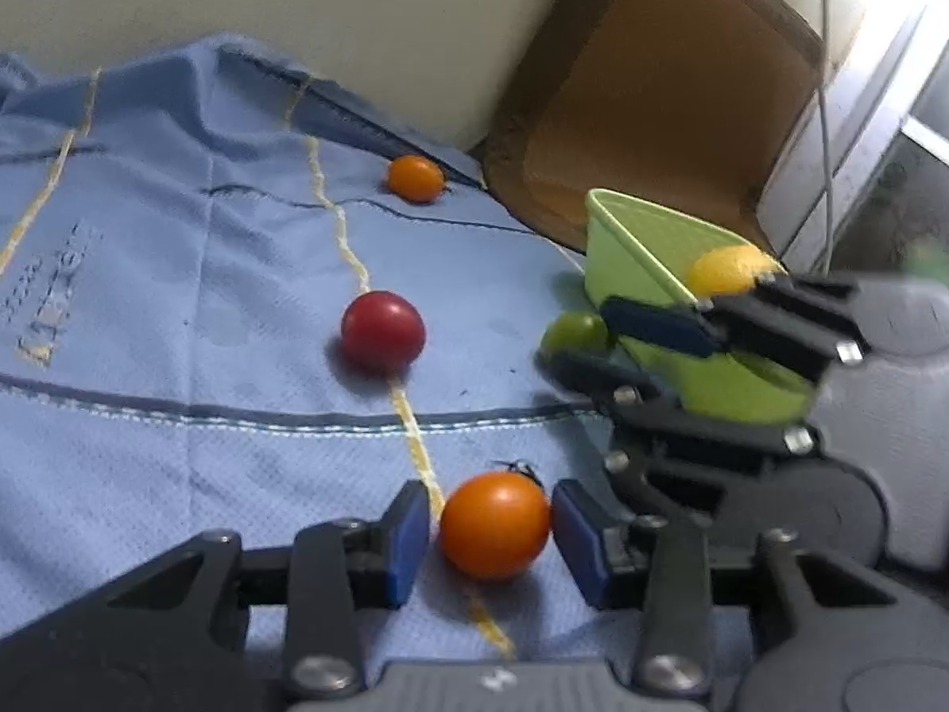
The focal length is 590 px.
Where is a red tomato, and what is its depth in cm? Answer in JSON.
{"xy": [384, 330], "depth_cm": 19.6}
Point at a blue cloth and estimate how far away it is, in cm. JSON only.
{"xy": [149, 384], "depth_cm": 15.7}
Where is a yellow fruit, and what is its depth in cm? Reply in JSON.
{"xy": [728, 269], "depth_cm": 31.3}
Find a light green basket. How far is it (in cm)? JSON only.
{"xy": [644, 262], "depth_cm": 26.6}
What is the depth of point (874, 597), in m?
0.068
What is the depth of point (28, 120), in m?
0.230
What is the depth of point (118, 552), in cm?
11.4
